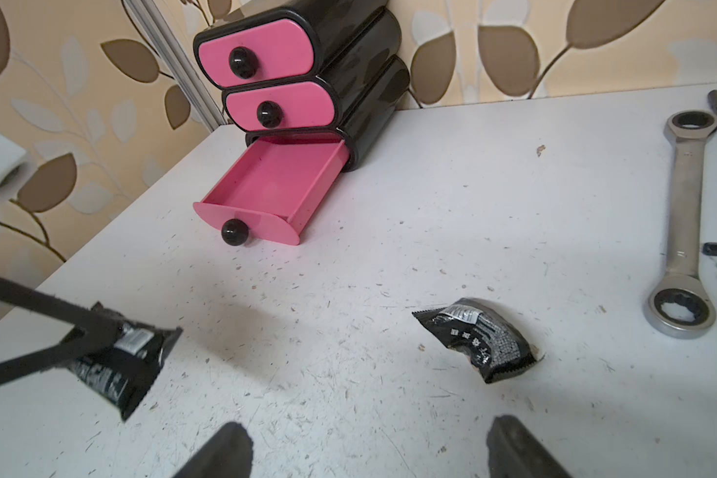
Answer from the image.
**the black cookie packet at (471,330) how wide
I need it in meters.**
0.035 meters

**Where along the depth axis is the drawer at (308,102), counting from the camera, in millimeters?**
389 millimeters

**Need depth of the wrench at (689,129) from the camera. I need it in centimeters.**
30.7 centimeters

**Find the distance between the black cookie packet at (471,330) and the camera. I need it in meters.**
0.225 meters

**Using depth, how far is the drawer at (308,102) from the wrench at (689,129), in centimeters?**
38.4 centimeters

